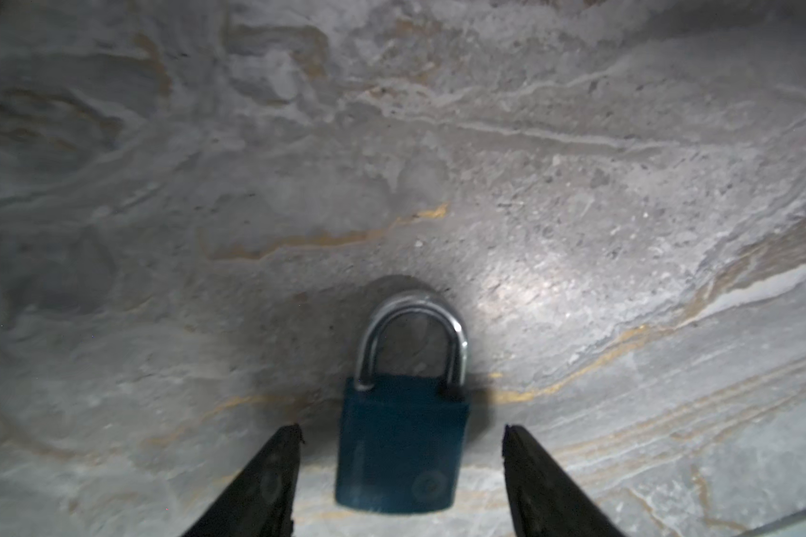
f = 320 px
> check: width of the blue padlock at (403, 414) < 6 cm? Yes or no?
Yes
